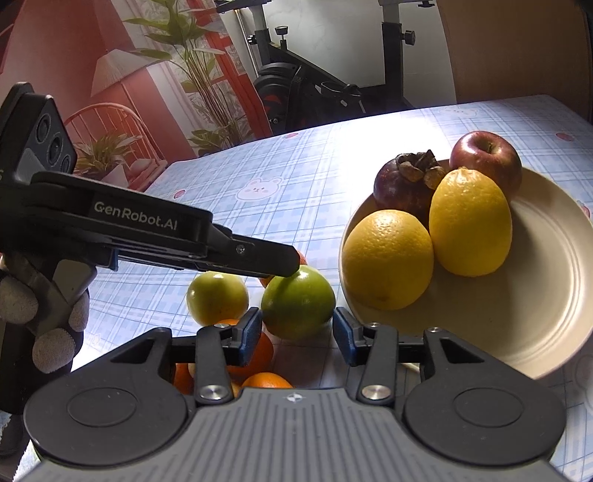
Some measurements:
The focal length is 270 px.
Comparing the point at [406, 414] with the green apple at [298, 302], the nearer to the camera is the point at [406, 414].
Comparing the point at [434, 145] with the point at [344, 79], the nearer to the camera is the point at [434, 145].
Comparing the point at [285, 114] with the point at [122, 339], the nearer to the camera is the point at [122, 339].
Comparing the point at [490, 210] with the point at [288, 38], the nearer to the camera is the point at [490, 210].
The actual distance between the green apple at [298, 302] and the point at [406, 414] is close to 8 cm.
